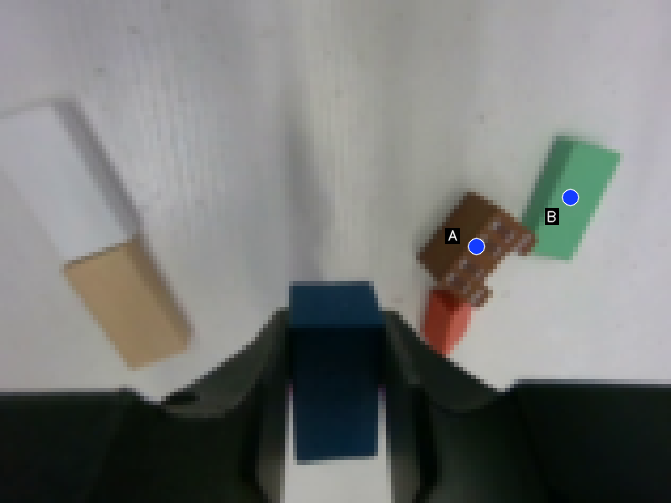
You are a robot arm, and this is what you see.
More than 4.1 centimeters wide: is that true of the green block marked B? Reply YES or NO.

NO

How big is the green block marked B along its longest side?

About 5.7 centimeters

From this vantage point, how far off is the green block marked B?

About 20.2 centimeters

